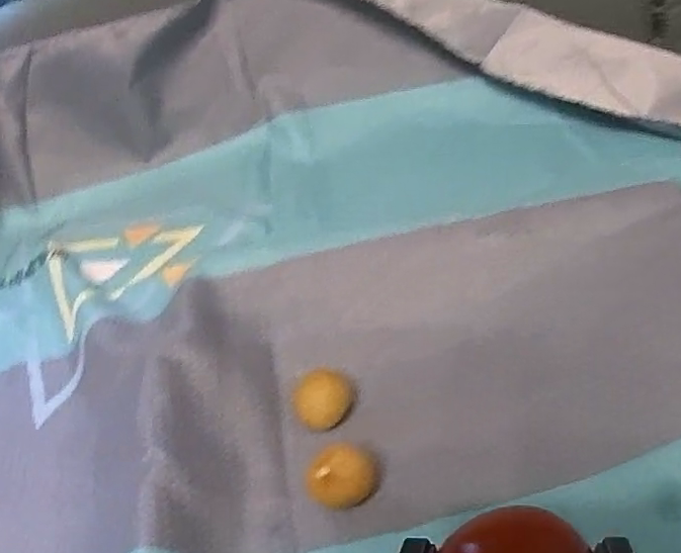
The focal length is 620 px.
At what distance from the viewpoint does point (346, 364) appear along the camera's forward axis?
1.001 ft

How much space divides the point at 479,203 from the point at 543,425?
0.19 metres

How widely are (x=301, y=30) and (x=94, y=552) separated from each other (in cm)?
43.6

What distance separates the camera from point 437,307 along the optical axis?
12.49 inches

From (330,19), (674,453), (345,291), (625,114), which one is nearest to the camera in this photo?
(674,453)

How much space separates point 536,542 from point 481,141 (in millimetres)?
425

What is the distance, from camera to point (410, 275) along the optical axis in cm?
33.0

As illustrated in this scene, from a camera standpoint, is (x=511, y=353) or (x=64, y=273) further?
(x=64, y=273)

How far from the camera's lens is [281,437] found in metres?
0.28

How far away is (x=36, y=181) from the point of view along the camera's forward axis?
21.64 inches

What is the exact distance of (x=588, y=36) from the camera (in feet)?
1.61

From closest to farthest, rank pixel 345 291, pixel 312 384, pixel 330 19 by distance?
pixel 312 384 → pixel 345 291 → pixel 330 19

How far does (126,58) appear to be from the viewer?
0.50 meters

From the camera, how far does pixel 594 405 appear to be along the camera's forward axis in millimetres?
253

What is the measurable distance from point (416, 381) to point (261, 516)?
0.316 feet

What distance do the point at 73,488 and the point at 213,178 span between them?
29.7 cm

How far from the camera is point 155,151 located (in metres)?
0.55

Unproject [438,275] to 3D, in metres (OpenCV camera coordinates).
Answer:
(0.052, -0.001, 0.327)

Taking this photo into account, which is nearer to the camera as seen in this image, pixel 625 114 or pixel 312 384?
pixel 312 384

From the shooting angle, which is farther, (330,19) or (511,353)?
(330,19)

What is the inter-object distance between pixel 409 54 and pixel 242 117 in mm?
154

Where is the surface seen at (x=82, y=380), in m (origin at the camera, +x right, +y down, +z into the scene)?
(-0.151, 0.051, 0.336)

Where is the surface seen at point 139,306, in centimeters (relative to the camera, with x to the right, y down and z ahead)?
(-12.5, 1.4, 37.1)
